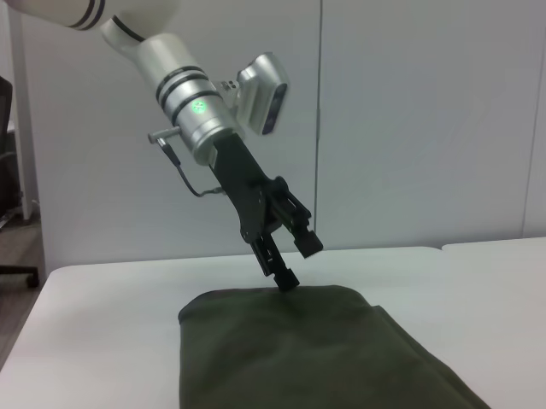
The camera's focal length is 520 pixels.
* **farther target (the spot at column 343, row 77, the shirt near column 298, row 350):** The spot at column 343, row 77
